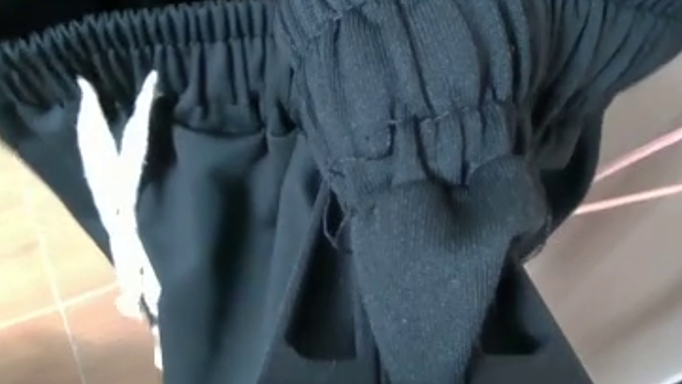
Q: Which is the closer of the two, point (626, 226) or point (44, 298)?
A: point (626, 226)
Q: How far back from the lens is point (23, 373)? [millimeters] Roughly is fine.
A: 1120 mm
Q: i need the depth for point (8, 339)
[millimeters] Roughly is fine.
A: 1145 mm
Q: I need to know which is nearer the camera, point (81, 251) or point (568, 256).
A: point (568, 256)
